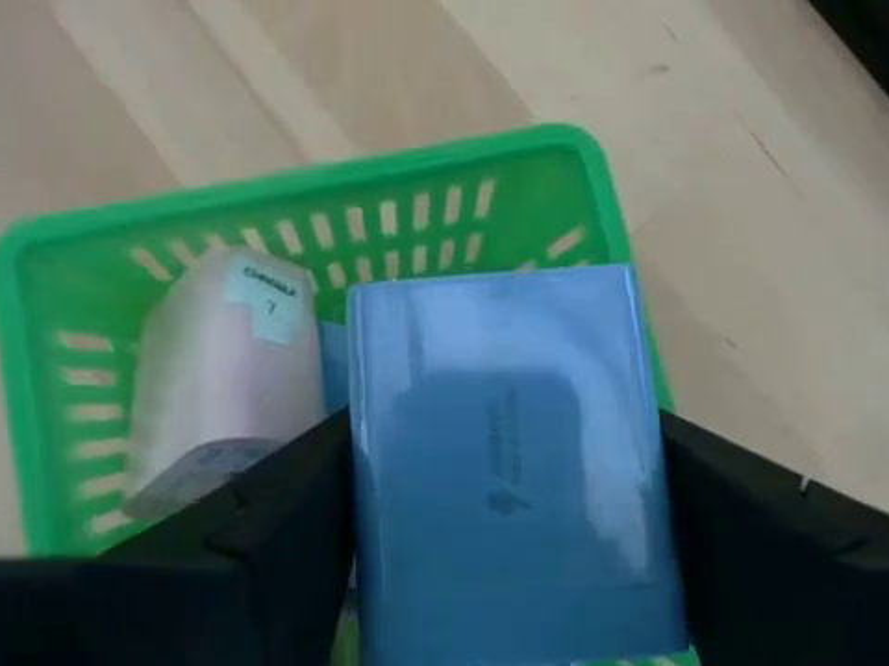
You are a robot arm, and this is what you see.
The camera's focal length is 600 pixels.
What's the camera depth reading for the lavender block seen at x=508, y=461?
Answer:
The lavender block seen at x=508, y=461 has a depth from the camera of 8.4 centimeters.
